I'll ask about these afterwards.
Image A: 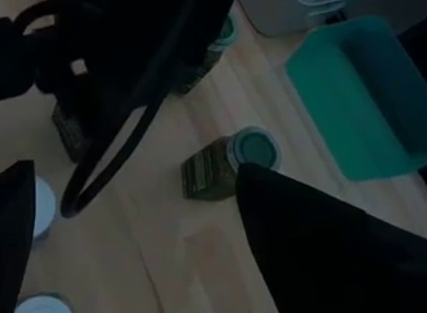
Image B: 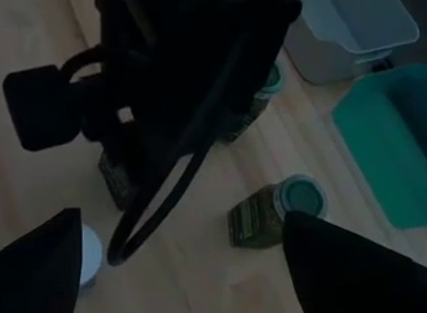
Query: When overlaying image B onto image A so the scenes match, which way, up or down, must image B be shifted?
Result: Up.
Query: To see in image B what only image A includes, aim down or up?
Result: Down.
